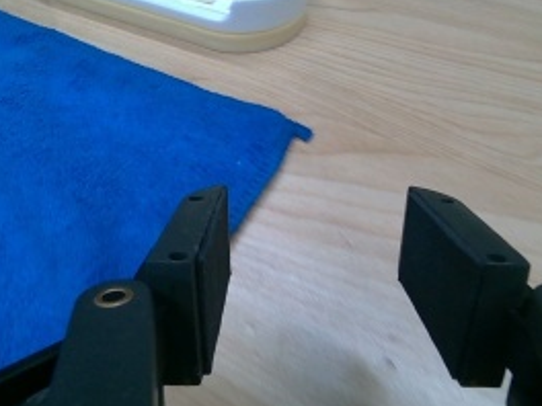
<question>Which object, the folded blue towel at column 1, row 146 or point column 128, row 226, has more distance to the camera?</question>
<answer>The folded blue towel at column 1, row 146</answer>
<question>Can you tell if point column 327, row 316 is more than 7 centimeters away from the camera? Answer yes or no.</question>
<answer>Yes</answer>
<question>is point column 370, row 267 more distant from the lens than point column 5, row 152
Answer yes or no.</question>
<answer>No</answer>
<question>Need to know the nearer one: point column 134, row 62 or point column 471, row 3.</question>
<answer>Point column 134, row 62</answer>
<question>Estimate how far from the lens point column 42, row 331 is. A rough figure will do.</question>
<answer>13 centimeters</answer>
